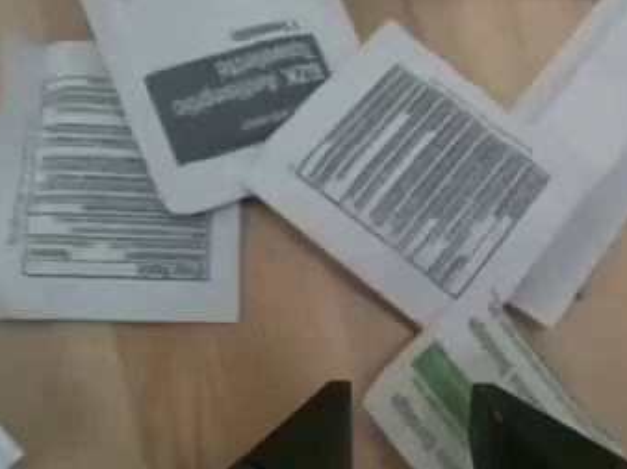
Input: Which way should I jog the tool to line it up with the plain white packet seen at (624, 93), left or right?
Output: right
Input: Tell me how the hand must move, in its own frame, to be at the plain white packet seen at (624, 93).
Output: right 4.4 cm, up 5.1 cm, forward 4.2 cm
